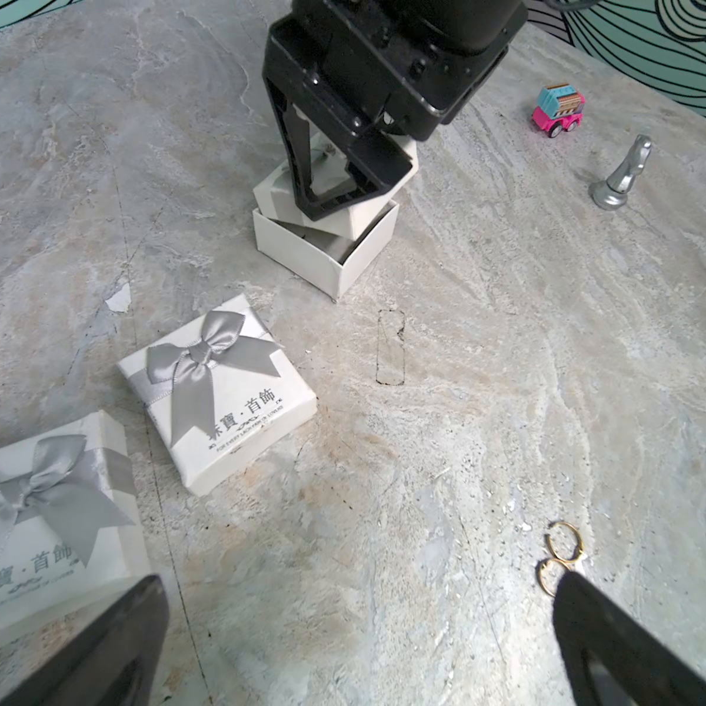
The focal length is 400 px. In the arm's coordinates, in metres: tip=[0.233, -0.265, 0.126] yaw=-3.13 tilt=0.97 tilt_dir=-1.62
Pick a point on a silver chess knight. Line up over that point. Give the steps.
Silver chess knight: at (619, 175)
Spot straight below the gripper: (339, 587)
Offset right in the image ≈ 0.231 m
Offset up in the image ≈ 0.287 m
Image right, in the arm's axes = (cos(yaw), sin(yaw)) = (cos(-3.13), sin(-3.13)) = (-1.000, -0.012)
Image up, in the arm's axes = (-sin(yaw), cos(yaw)) = (0.012, -1.000)
Move = offset right × image right + offset up × image up = 0.231 × (-1.000, -0.012) + 0.287 × (0.012, -1.000) = (-0.228, -0.290) m
Goal = tip + move = (0.233, -0.265) + (-0.228, -0.290) = (0.005, -0.555) m
Distance to move = √((-0.228)² + (-0.290)²) = 0.369 m
Lined up before moving (within 0.02 m)? 0.369 ≥ 0.02, so no
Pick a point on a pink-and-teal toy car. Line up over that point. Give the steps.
Pink-and-teal toy car: at (558, 110)
Spot straight below the gripper: (339, 587)
Offset right in the image ≈ 0.195 m
Offset up in the image ≈ 0.366 m
Image right, in the arm's axes = (cos(yaw), sin(yaw)) = (cos(-3.13), sin(-3.13)) = (-1.000, -0.012)
Image up, in the arm's axes = (-sin(yaw), cos(yaw)) = (0.012, -1.000)
Move = offset right × image right + offset up × image up = 0.195 × (-1.000, -0.012) + 0.366 × (0.012, -1.000) = (-0.191, -0.368) m
Goal = tip + move = (0.233, -0.265) + (-0.191, -0.368) = (0.042, -0.633) m
Distance to move = √((-0.191)² + (-0.368)²) = 0.415 m
Lined up before moving (within 0.02 m)? 0.415 ≥ 0.02, so no
